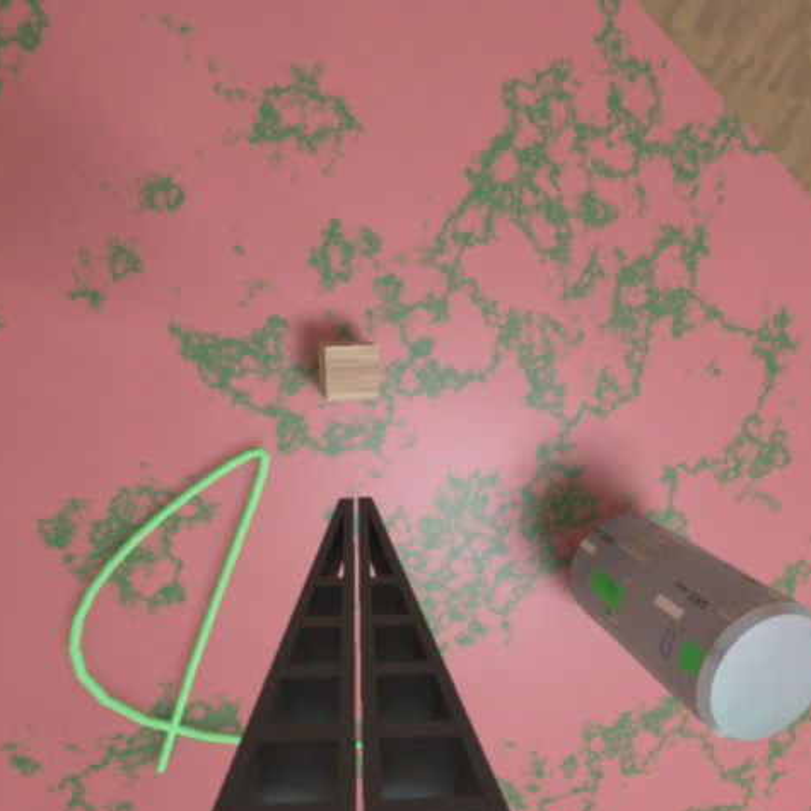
If I'm looking through this camera, how far away is point (28, 726)? Use millimeters. Number only.
288
How far must you still advance to be level with the block at (349, 369)? Use millimeters. Number only.
133
how far left or right do the fingers have to go to be in line with the can at (700, 627)
Use millimeters.
160 right
How far should you strafe to line up with point (28, 726)? Use millimeters.
178 left
In this image, how far are the gripper's fingertips from point (166, 622)? Use millimeters. Number only.
212
